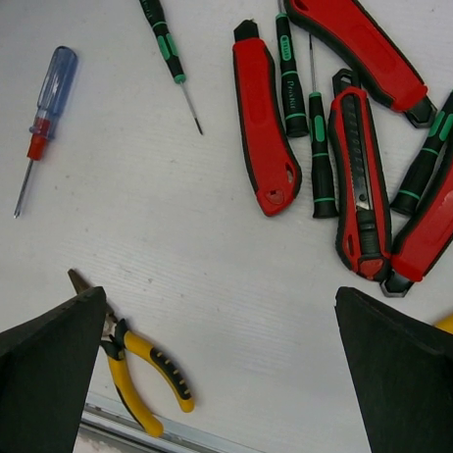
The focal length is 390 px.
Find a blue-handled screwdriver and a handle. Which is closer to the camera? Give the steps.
Blue-handled screwdriver: at (60, 74), depth ≈ 33.6 cm
Handle: at (324, 198), depth ≈ 28.8 cm
Comparison: 28.8 < 33.6
Closer: handle
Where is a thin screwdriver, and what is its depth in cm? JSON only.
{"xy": [167, 41], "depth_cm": 31.7}
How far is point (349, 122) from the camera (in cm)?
28.4
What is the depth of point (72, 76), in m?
0.344
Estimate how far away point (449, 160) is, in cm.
27.0
